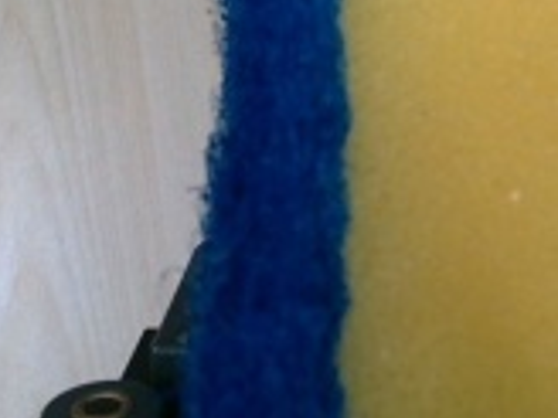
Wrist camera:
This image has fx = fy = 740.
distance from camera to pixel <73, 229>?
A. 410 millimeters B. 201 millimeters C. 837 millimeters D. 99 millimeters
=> B
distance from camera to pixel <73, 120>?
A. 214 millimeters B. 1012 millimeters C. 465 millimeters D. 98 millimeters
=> A
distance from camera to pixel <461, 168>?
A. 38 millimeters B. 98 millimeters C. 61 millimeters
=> C
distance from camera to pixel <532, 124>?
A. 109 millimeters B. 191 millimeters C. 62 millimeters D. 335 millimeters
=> C
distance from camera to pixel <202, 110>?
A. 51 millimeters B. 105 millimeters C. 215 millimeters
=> C
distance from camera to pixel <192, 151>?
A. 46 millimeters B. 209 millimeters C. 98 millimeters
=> B
